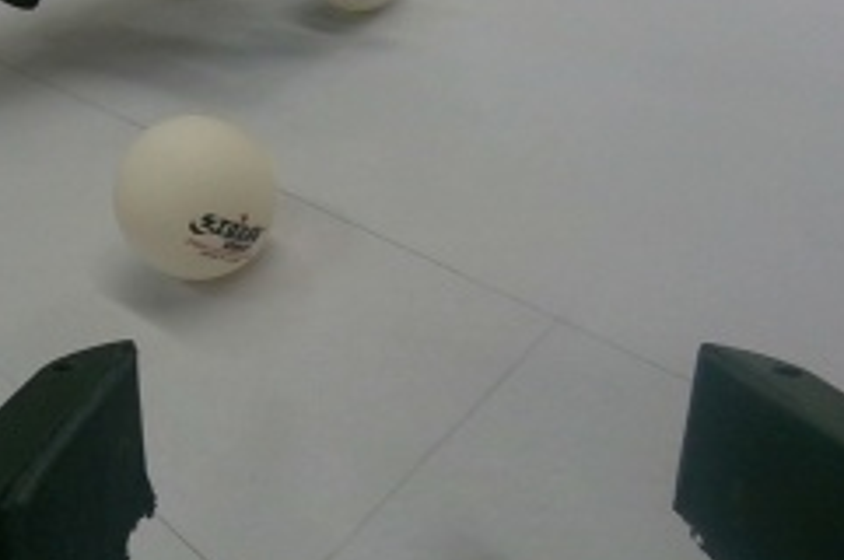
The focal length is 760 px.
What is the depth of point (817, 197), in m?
0.193
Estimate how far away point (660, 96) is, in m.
0.234
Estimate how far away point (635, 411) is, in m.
0.155
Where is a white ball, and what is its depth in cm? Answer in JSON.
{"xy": [197, 180], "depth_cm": 17.5}
